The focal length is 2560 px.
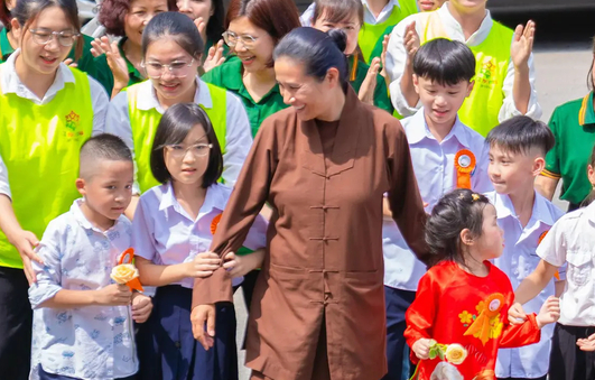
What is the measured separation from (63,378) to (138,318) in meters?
0.29

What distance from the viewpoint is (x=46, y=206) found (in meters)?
8.22

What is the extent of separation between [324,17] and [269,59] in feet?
3.64

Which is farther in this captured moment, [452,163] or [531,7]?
[531,7]

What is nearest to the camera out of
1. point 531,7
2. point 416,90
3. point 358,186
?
point 358,186

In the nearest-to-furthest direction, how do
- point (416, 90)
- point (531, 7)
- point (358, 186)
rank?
point (358, 186) → point (416, 90) → point (531, 7)

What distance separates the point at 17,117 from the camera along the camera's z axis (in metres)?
8.16

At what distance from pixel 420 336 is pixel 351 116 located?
2.36 ft

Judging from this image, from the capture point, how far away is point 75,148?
8.27 meters

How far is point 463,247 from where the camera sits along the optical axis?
7.82 m

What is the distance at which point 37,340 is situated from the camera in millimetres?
7981

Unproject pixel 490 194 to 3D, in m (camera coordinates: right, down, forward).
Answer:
(0.66, 0.02, 8.72)

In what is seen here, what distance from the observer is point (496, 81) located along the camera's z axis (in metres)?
9.49

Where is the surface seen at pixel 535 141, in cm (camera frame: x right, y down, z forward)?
(78, -16, 841)

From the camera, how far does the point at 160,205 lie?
8.03 meters

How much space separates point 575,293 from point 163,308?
130 centimetres

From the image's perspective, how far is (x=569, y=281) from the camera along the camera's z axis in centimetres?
814

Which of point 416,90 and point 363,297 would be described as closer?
point 363,297

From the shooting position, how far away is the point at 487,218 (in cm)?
777

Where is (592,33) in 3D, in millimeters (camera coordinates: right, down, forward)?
(2903, -1546, 25250)

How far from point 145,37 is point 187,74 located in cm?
20

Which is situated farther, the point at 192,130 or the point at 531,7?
the point at 531,7

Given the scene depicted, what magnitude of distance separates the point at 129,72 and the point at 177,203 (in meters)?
1.43
